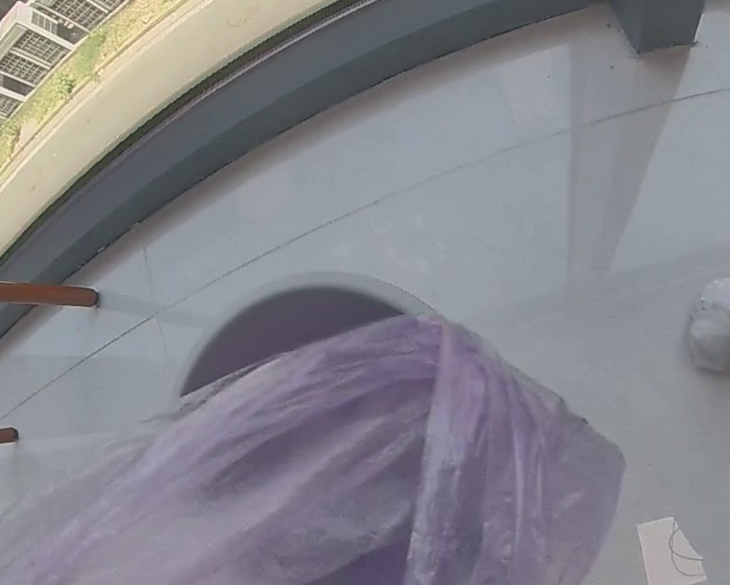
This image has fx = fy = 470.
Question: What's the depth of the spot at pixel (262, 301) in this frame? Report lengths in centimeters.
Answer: 27.3 centimeters

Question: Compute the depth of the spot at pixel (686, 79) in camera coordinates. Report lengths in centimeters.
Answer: 42.1 centimeters

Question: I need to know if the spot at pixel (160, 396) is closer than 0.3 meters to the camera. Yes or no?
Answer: No

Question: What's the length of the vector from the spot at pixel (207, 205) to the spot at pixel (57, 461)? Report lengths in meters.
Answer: 0.491 meters

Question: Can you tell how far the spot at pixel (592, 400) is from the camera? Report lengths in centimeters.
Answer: 40.2 centimeters

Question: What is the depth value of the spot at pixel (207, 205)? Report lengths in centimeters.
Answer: 61.1 centimeters

